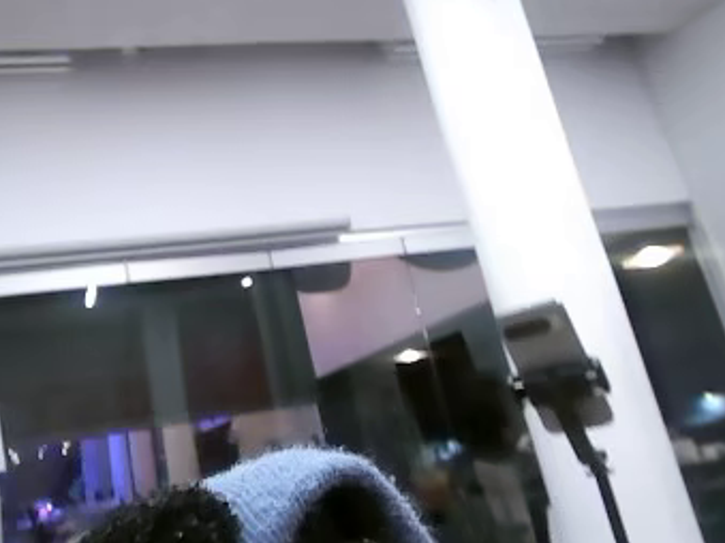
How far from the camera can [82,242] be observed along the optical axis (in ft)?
9.651

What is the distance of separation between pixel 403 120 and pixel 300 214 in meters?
0.790

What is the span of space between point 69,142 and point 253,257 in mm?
1018

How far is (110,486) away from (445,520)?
1.778 m

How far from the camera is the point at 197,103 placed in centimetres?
328.4

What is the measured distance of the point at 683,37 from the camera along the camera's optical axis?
4.506m

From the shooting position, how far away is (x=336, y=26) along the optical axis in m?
3.226

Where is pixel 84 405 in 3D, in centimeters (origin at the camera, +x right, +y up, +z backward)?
(-129.3, -64.1, -327.2)

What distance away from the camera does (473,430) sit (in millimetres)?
4187

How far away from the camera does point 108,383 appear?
334.0cm

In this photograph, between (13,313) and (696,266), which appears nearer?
(13,313)

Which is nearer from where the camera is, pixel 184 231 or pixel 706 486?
pixel 184 231

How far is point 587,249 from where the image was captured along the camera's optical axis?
8.779ft

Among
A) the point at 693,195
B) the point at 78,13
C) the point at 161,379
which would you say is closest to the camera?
the point at 78,13

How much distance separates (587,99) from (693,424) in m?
1.875

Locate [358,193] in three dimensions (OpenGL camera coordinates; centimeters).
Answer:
(-2.0, 38.6, -366.0)

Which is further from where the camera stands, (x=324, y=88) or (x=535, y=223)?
(x=324, y=88)

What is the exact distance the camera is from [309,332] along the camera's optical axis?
381.5 cm

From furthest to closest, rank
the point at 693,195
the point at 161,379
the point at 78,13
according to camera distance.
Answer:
the point at 693,195
the point at 161,379
the point at 78,13

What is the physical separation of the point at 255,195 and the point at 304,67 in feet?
2.366

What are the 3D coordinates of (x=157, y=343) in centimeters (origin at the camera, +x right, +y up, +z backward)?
(-99.6, -36.1, -348.1)

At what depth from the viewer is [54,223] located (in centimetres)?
289.1

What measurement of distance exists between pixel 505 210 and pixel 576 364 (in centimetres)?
176.9
